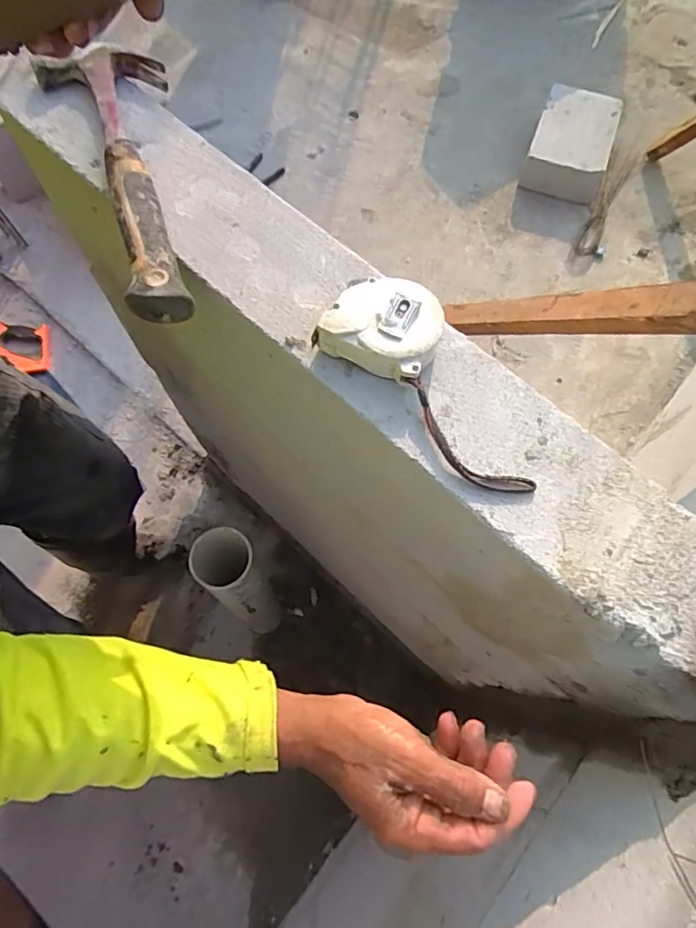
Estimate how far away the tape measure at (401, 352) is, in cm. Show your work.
Edge pixels: (331, 305), (537, 487)
True span across the view ~ 18.0 cm
Apparent span = sqrt((537 - 331)**2 + (487 - 305)**2) = 275 px
Focal length ~ 560 px
Depth = focal length * true span / apparent span = 560 * 18.0 / 275 = 36.7 cm
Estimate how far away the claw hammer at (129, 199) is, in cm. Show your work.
Edge pixels: (85, 50), (192, 318)
True span across the view ~ 22.0 cm
Apparent span = sqrt((192 - 85)**2 + (318 - 50)**2) = 289 px
Depth = focal length * true span / apparent span = 560 * 22.0 / 289 = 42.6 cm
